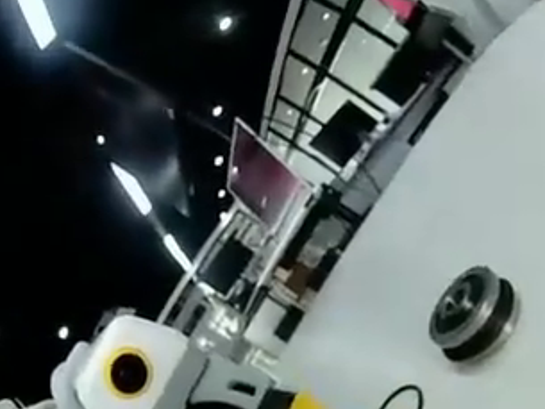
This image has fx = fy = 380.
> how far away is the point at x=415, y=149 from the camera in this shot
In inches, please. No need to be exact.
It's about 30 in away.
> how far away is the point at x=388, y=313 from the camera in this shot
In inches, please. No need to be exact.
It's about 11 in away.
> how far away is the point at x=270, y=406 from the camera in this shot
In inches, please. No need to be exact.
It's about 6 in away.
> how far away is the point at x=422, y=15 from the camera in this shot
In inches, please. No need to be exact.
It's about 83 in away.
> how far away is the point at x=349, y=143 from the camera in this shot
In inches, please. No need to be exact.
It's about 109 in away.
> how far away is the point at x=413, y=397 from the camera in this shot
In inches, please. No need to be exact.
It's about 6 in away.
